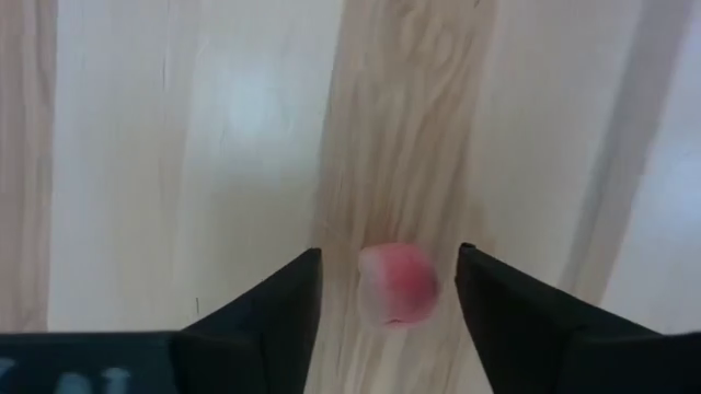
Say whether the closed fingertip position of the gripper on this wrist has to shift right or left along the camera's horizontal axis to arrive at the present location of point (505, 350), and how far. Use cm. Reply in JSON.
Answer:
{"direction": "right", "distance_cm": 2.3}

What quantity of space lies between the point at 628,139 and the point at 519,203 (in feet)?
0.13

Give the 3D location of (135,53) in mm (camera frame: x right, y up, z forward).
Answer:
(-70, 47, 112)

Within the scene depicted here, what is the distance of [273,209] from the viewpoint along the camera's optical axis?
0.12 metres

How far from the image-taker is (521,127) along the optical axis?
11.5 centimetres

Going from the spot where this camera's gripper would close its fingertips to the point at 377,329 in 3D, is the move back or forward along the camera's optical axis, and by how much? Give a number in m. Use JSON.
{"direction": "forward", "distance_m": 0.020}

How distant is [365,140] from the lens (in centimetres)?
11.6

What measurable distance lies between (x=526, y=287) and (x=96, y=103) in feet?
0.45

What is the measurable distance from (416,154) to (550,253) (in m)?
0.06

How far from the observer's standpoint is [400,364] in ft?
0.43

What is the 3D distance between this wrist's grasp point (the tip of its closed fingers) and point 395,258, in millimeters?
5

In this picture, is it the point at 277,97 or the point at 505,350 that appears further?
the point at 277,97

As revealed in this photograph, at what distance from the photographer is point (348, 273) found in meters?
0.12

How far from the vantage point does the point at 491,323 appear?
3.23 inches

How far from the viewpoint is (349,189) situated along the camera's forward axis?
120mm

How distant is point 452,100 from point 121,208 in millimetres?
118

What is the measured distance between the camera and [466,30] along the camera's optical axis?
0.11 meters

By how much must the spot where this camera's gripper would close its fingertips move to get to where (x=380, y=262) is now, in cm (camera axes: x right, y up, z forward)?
(-0.2, 0.0, 0.4)

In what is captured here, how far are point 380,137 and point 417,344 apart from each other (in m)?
0.08

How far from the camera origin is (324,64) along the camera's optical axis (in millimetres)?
112

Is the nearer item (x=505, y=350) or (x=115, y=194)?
(x=505, y=350)

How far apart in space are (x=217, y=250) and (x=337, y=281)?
0.04 metres

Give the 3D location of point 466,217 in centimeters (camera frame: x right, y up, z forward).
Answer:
(3.8, -0.6, 12.1)

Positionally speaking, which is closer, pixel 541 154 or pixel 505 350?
pixel 505 350

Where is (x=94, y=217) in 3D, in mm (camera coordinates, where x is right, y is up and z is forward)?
(-90, -6, 122)
